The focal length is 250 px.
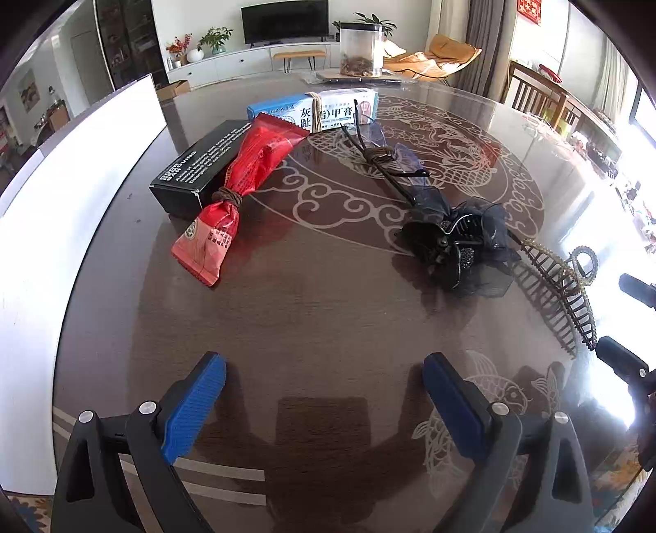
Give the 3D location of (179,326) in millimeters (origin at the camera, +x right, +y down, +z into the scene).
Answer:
(-81, 24, 128)

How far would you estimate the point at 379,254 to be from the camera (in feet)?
0.494

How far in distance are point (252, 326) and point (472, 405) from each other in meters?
0.108

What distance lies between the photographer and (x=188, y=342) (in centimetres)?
12.3

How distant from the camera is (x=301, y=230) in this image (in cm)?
16.1

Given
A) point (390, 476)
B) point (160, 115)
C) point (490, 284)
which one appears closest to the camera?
point (390, 476)

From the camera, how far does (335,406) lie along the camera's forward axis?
10.8 centimetres

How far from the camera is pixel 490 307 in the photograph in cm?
13.2

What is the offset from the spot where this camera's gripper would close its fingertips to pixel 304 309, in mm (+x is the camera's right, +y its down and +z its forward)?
(-9, -21, 3)

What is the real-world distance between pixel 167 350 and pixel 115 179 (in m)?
0.224

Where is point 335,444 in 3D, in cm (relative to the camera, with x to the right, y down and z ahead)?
(0.7, 7.3, 9.8)

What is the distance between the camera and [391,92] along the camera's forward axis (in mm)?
329

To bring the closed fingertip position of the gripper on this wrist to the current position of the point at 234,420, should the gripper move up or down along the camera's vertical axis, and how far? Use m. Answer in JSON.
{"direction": "down", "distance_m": 0.030}

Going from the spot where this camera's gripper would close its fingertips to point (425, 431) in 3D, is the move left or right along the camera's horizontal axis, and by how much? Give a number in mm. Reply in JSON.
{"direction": "right", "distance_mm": 51}

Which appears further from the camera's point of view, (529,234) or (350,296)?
(529,234)

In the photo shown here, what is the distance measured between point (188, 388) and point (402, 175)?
0.615 ft

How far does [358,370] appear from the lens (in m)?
0.117

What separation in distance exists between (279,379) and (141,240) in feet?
0.508

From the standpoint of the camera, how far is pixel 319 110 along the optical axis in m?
0.206

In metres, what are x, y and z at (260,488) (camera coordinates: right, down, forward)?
(-0.028, 0.095, 0.087)

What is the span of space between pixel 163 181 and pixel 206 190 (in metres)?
0.042

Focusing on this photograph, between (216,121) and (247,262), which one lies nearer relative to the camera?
(247,262)

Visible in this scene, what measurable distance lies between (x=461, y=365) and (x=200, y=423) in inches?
5.03

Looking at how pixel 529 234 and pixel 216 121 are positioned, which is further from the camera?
pixel 216 121

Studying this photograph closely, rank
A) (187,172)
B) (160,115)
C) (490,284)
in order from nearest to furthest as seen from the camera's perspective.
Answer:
(490,284) → (187,172) → (160,115)

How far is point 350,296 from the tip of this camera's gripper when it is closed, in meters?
0.033

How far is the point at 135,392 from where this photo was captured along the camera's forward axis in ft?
0.349
